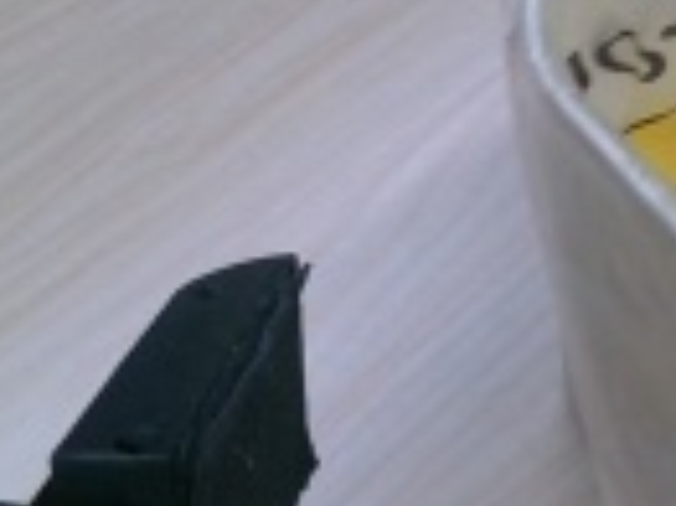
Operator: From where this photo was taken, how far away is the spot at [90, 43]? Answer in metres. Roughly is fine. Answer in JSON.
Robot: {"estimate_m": 0.38}
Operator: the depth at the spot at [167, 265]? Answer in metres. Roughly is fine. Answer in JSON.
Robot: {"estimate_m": 0.33}
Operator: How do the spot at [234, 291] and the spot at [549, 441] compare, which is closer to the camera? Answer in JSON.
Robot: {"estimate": "spot at [234, 291]"}
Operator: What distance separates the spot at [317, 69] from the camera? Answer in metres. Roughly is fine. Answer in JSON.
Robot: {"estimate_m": 0.36}
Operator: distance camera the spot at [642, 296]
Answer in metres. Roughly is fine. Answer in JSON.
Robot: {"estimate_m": 0.16}
